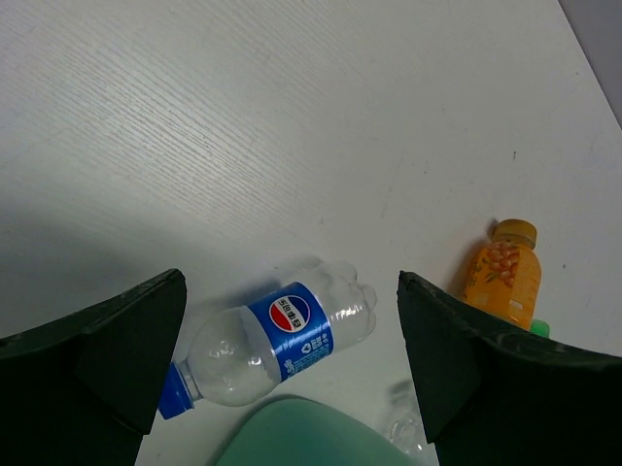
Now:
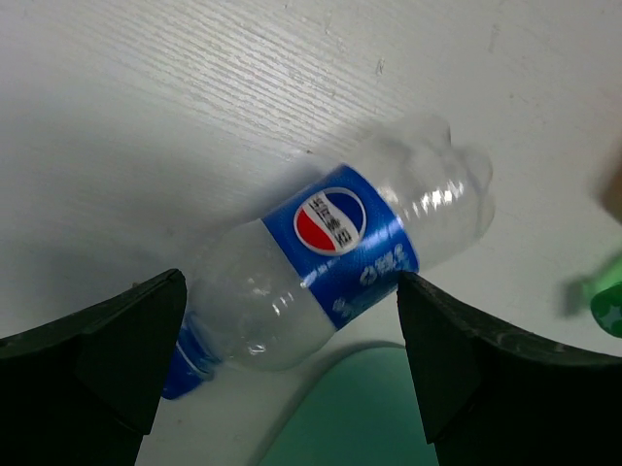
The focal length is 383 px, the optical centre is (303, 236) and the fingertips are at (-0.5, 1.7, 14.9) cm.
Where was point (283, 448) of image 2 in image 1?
out of view
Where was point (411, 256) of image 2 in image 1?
[330, 342]
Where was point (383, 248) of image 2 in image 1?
[317, 333]
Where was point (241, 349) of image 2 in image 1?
[218, 389]
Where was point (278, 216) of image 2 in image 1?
[258, 306]
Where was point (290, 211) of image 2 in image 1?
[266, 304]
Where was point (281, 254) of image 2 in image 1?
[260, 328]
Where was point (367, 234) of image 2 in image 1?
[309, 324]
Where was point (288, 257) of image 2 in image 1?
[264, 330]
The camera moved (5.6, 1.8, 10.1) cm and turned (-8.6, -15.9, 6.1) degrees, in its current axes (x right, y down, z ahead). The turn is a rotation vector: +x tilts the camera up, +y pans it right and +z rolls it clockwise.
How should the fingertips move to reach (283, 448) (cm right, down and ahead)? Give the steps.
In image 1: out of view, so can't triangulate
Estimated depth: about 20.1 cm
Right of the camera = (x - centre x) * depth / focal length = (283 - 303) * 20.1 / 383 = -1.0 cm
Down from the camera = (y - centre y) * depth / focal length = (448 - 236) * 20.1 / 383 = 11.1 cm
Offset = (right, down, depth) - fingertips = (-1.0, 11.1, 20.1) - (-0.5, 1.7, 14.9) = (-0.5, 9.4, 5.2) cm
Between the fingers? no
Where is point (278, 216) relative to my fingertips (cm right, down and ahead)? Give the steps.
In image 1: (258, 306)
Lens distortion: small
Corrected for the turn = (258, 306) rotated by (8.6, 15.9, -6.1) degrees = (370, 246)
Shift in x = 370 - 278 = 92 px
Pixels from centre = 370 - 303 = 67 px
Depth = (focal length * move right - pixels from centre * move ahead) / shift = (383 * 5.6 - 67 * 10.1) / 92 = (2144.8 - 676.7) / 92 = 1468.1 / 92 = 16.0 cm
Right of the camera = (x - centre x) * depth / focal length = (278 - 303) * 16.0 / 383 = -1.0 cm
Down from the camera = (y - centre y) * depth / focal length = (216 - 236) * 16.0 / 383 = -0.8 cm
Offset = (right, down, depth) - fingertips = (-1.0, -0.8, 16.0) - (-0.5, 1.7, 14.9) = (-0.5, -2.5, 1.1) cm
Between the fingers? no
